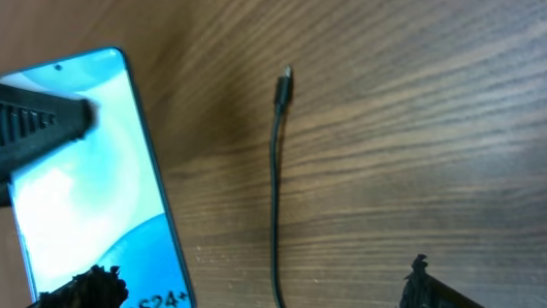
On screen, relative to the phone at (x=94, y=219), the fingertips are lower.
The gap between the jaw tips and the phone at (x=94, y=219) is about 120 mm.
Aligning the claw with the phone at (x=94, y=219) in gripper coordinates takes 89 mm to the left and 27 mm down.
